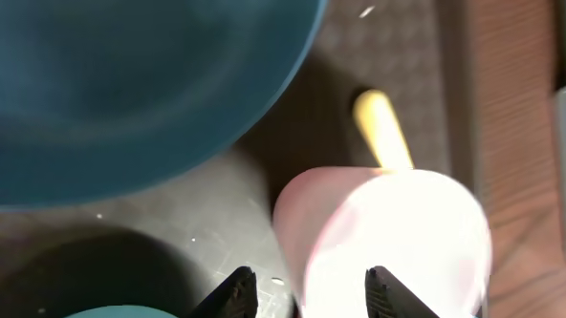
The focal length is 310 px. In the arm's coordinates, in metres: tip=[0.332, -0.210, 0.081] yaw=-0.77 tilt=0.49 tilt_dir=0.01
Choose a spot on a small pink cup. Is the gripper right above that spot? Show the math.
Small pink cup: pixel (392, 249)
Going straight down, the gripper lands at: (299, 274)
Error right in the picture: about 0.034 m
Error up in the picture: about 0.005 m
Picture right, in the arm's axes = (cos(yaw), sin(yaw)) = (cos(-0.77), sin(-0.77)) = (0.718, -0.696)
Picture up, in the arm's axes = (-sin(yaw), cos(yaw)) = (0.696, 0.718)
Move = error right * picture right + error up * picture up = 0.034 * (0.718, -0.696) + 0.005 * (0.696, 0.718) = (0.028, -0.020) m
Target = tip + move = (0.332, -0.210) + (0.028, -0.020) = (0.360, -0.230) m
Distance to move = sqrt(0.028^2 + (-0.020)^2) = 0.034 m
Lined up (within 0.02 m)? 0.034 >= 0.02, so no
